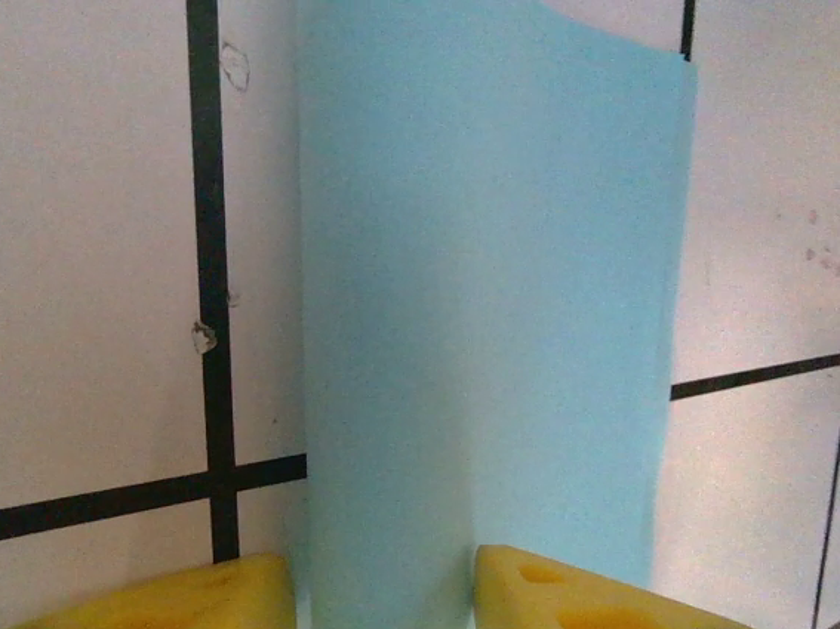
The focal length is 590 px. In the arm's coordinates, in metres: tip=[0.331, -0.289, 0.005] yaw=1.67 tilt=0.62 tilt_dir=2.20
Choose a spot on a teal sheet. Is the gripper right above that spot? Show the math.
Teal sheet: pixel (495, 147)
Where the gripper would land: (371, 571)
Error right in the image ≈ 0.024 m
Error up in the image ≈ 0.067 m
Image right, in the arm's axes = (cos(yaw), sin(yaw)) = (cos(1.67), sin(1.67)) = (-0.099, 0.995)
Image up, in the arm's axes = (-sin(yaw), cos(yaw)) = (-0.995, -0.099)
Move = error right * image right + error up * image up = 0.024 * (-0.099, 0.995) + 0.067 * (-0.995, -0.099) = (-0.069, 0.017) m
New position = tip + move = (0.331, -0.289) + (-0.069, 0.017) = (0.262, -0.272) m
Distance to move = sqrt((-0.069)^2 + 0.017^2) = 0.071 m
Lined up (within 0.02 m)? 0.071 >= 0.02, so no
